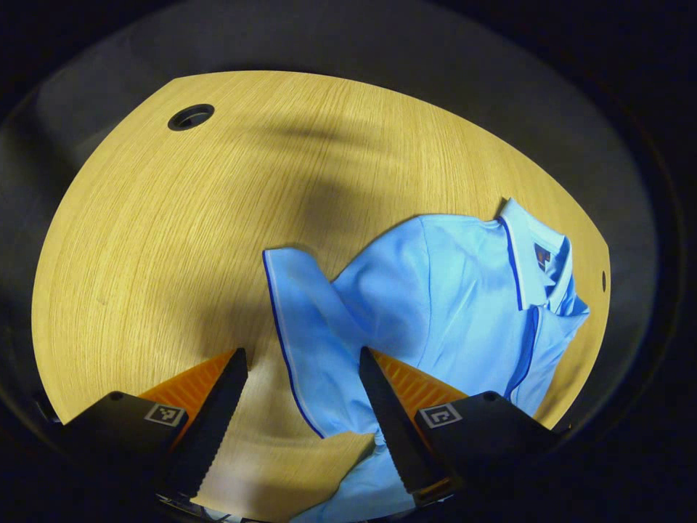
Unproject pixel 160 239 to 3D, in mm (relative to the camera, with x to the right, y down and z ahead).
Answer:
(-155, -23, 147)

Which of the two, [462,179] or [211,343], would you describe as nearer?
[211,343]

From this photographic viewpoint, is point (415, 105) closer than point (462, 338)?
No

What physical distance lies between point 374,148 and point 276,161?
0.096 metres

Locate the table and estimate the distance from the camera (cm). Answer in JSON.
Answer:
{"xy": [153, 240], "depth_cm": 14.6}

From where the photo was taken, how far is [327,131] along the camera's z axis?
20.2 cm

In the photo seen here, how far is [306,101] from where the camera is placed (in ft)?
0.691

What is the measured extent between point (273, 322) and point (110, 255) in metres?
0.177

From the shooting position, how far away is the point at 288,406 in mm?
140

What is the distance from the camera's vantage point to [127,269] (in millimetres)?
133

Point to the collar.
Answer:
(530, 254)

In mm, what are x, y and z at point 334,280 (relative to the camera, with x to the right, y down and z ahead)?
(-10, 16, 171)

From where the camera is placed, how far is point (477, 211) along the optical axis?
0.213m

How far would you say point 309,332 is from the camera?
15.3 cm

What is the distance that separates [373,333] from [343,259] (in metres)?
0.067

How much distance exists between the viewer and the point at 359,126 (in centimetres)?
21.2

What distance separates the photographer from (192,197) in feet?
0.529

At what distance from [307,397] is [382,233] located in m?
0.154

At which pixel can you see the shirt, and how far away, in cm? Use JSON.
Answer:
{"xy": [443, 304], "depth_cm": 18.1}
